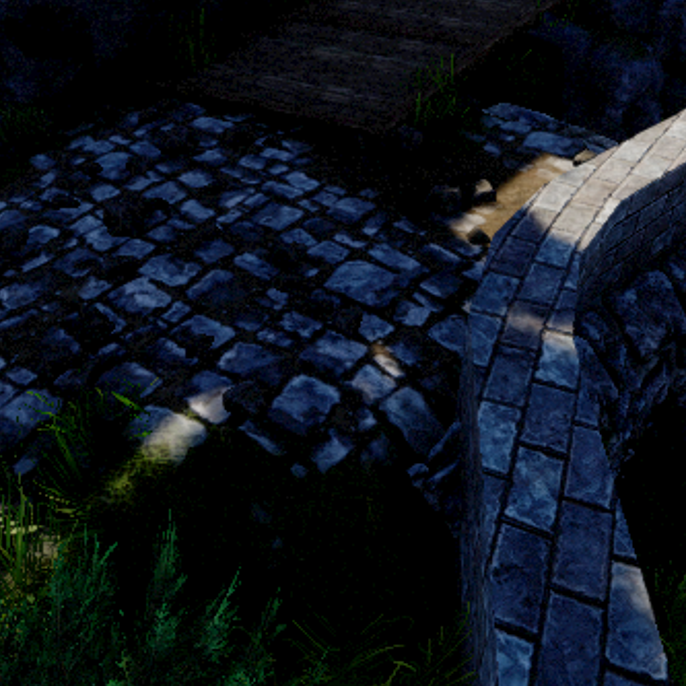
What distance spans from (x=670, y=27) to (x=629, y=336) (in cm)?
704

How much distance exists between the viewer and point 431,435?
140 inches

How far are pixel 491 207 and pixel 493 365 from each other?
2574 mm

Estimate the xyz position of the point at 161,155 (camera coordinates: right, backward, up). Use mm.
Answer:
(-1633, -5796, 1704)

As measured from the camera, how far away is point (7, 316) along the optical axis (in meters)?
4.20

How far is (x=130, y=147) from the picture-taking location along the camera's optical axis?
5.93 metres

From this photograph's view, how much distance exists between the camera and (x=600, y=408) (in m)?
4.04

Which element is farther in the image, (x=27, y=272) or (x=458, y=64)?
(x=458, y=64)

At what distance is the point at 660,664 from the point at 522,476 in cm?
69

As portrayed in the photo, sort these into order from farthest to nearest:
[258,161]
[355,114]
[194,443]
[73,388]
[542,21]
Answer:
[542,21] → [355,114] → [258,161] → [73,388] → [194,443]

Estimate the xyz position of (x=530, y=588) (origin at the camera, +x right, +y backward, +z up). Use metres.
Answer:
(0.58, -2.13, -0.76)

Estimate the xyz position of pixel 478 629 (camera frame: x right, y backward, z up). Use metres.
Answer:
(0.47, -2.37, -0.98)

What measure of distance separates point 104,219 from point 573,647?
4313 millimetres

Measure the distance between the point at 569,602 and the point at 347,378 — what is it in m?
1.82

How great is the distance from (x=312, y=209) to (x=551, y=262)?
7.22ft

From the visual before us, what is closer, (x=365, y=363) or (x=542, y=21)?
(x=365, y=363)

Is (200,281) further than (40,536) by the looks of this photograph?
Yes

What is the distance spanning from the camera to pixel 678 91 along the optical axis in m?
10.2

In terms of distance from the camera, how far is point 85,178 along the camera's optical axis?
5.54 meters

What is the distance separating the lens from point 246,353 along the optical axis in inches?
150

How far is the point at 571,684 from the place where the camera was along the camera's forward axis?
1.92 metres

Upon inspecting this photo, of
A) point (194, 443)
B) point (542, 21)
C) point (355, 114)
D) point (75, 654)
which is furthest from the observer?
point (542, 21)

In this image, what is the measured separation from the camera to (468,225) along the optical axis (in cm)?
491
